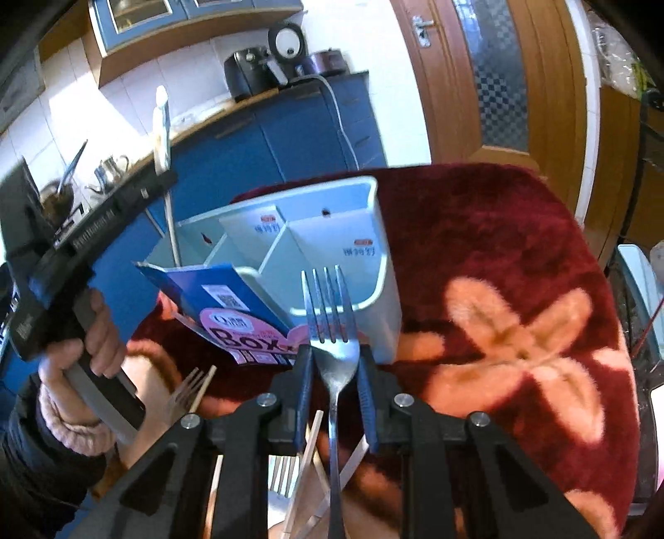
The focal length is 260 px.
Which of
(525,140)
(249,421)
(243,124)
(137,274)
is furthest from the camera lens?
(525,140)

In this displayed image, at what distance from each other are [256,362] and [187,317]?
0.068 m

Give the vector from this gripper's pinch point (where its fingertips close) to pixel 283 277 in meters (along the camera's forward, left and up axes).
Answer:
(0.032, 0.033, 0.043)

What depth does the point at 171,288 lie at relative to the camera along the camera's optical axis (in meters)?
0.144

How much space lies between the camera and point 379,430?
69mm

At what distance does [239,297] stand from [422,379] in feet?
0.402

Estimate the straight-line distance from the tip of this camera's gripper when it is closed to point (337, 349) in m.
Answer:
0.012

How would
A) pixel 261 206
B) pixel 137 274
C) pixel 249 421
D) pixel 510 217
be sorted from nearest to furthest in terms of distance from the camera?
pixel 249 421 → pixel 261 206 → pixel 510 217 → pixel 137 274

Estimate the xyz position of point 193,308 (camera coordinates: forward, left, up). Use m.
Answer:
(0.152, 0.093, -0.014)

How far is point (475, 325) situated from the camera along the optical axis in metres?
0.178

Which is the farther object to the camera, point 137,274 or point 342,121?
point 342,121

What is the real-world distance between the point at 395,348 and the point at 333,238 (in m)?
0.090

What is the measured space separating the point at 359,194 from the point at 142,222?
680 millimetres

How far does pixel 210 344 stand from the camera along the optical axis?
0.750ft

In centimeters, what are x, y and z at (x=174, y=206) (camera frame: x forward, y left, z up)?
(59.7, 45.0, 23.1)

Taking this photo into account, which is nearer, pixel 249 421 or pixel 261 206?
pixel 249 421

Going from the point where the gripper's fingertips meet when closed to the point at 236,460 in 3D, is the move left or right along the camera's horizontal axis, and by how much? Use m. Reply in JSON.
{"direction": "left", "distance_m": 0.025}

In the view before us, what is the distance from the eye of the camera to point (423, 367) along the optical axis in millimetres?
159

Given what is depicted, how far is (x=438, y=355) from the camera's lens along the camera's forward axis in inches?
6.92

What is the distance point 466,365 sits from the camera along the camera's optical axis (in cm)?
15.0

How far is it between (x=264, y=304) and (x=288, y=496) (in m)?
0.125

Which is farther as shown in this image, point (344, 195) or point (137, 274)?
point (137, 274)

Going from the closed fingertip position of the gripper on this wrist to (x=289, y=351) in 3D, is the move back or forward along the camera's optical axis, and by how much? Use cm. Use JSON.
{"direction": "forward", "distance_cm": 4.0}

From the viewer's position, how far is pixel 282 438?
0.066 m

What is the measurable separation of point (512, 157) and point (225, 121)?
1.263 metres

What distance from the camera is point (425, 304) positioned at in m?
0.201

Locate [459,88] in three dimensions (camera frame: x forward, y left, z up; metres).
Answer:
(0.802, -0.591, 0.935)
